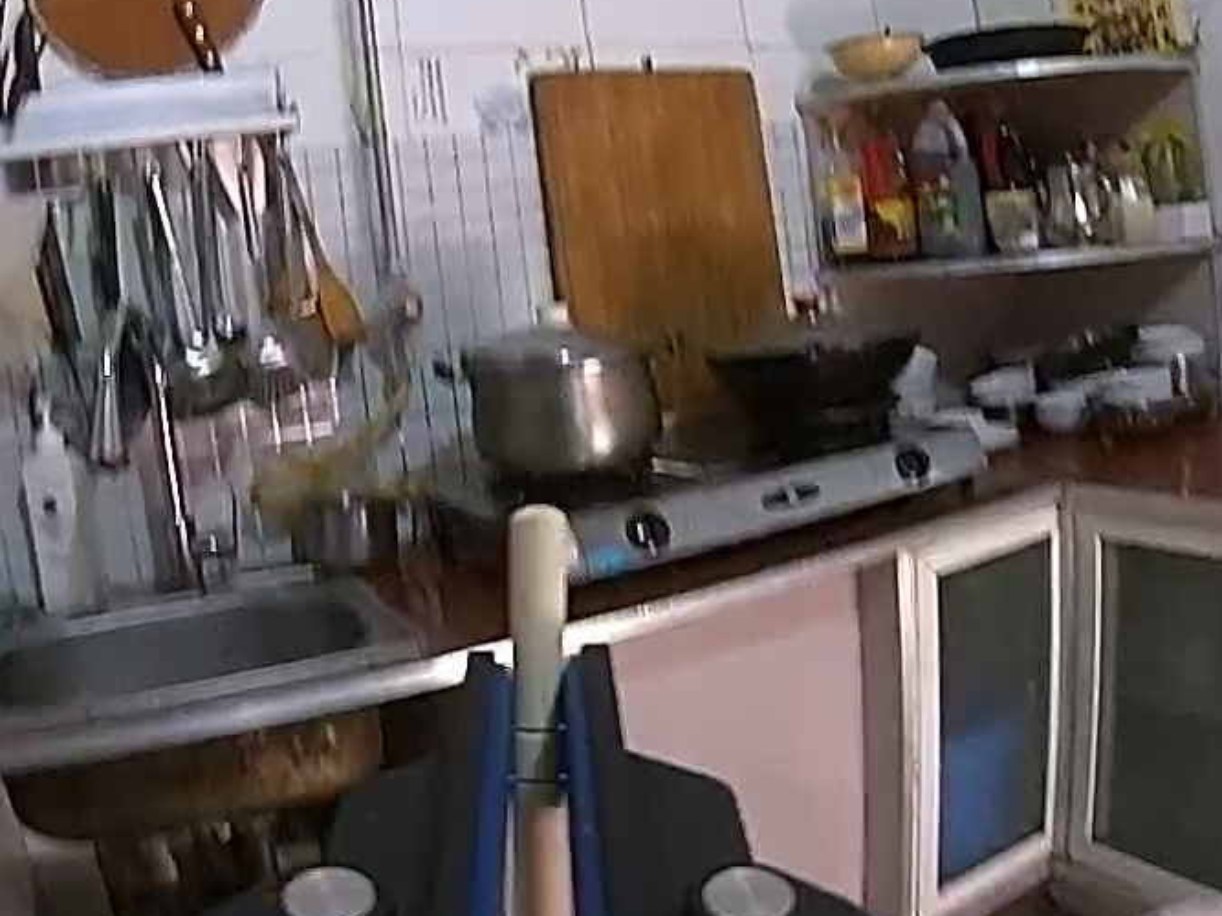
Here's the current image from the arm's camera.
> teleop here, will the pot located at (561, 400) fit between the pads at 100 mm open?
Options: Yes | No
No
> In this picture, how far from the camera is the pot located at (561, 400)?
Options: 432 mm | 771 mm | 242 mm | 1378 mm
1378 mm
